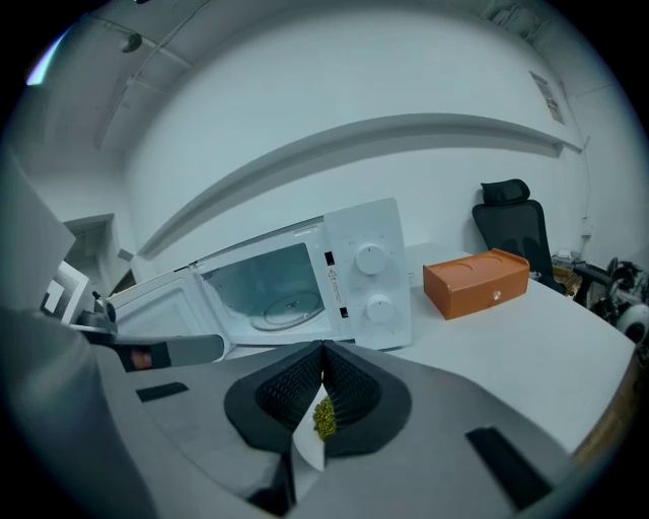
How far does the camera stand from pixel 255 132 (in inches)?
27.36

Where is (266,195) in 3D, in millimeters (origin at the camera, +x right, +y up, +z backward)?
(-391, 458, -934)

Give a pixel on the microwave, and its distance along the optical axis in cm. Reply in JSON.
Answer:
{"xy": [358, 235], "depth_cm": 19.2}

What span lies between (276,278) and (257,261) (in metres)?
0.10

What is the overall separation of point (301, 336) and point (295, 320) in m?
0.05

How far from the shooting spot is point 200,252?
114.8 centimetres

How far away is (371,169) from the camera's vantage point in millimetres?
796

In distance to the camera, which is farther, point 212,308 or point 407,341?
point 212,308

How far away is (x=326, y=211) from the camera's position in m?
0.90

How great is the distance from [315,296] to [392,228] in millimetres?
325

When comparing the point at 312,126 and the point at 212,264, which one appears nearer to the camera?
the point at 212,264

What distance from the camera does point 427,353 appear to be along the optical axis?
211mm

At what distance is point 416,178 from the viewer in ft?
2.49

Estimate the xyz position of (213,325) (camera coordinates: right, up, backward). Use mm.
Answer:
(-274, -153, -314)

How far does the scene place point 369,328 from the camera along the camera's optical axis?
0.753 feet

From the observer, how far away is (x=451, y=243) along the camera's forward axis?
81.0 cm

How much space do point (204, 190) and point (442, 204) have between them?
5.120 feet

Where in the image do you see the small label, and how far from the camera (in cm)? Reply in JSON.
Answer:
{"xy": [333, 287], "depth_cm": 25.6}

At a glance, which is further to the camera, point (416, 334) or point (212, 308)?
point (212, 308)
